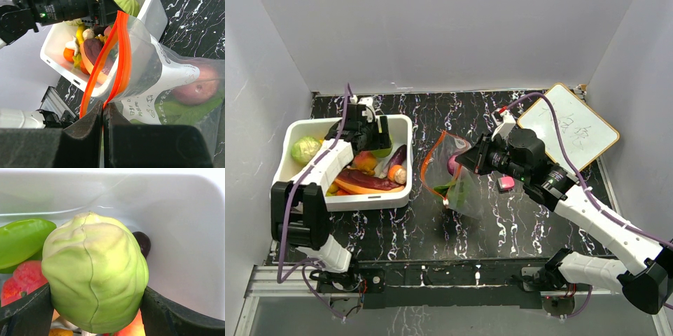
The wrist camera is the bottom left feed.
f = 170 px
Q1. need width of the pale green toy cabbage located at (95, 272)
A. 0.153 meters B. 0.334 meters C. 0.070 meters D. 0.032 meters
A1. C

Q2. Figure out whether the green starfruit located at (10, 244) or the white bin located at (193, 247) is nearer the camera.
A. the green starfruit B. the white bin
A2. B

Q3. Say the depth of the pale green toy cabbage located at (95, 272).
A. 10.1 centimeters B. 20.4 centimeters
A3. A

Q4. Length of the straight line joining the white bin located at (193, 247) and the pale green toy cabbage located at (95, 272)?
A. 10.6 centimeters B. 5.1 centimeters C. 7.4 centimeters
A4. A

